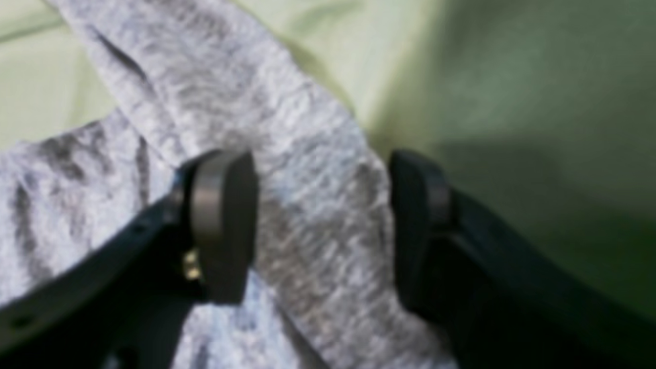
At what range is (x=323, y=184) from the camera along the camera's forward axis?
0.366 feet

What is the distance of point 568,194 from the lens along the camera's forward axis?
4.02 inches

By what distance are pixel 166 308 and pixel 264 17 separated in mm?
117

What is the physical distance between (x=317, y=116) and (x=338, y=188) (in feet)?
0.087

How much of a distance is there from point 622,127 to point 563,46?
28mm

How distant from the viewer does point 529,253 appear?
0.231ft

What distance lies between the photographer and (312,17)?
0.145 metres

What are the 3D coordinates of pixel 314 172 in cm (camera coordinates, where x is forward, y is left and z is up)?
(11.4, 0.4, 0.4)

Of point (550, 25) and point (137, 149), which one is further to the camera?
point (137, 149)

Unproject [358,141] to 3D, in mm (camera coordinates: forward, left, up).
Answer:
(115, -9, 13)

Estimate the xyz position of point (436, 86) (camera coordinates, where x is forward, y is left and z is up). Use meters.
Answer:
(0.121, -0.035, 0.031)

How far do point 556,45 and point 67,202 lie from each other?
19.8 centimetres

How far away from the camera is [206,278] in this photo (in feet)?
0.287

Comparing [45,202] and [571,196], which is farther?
[45,202]

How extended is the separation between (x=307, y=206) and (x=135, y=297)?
5.4 centimetres

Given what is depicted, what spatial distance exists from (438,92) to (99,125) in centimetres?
14.6

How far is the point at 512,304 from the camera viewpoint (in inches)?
2.41

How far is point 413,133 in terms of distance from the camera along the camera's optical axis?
121 millimetres

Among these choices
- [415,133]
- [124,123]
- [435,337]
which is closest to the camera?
[435,337]

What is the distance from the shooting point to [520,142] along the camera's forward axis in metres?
0.109

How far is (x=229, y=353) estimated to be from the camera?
11.5 cm

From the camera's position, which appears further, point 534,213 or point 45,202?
point 45,202

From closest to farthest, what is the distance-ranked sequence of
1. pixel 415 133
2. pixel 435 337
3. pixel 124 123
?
pixel 435 337 → pixel 415 133 → pixel 124 123
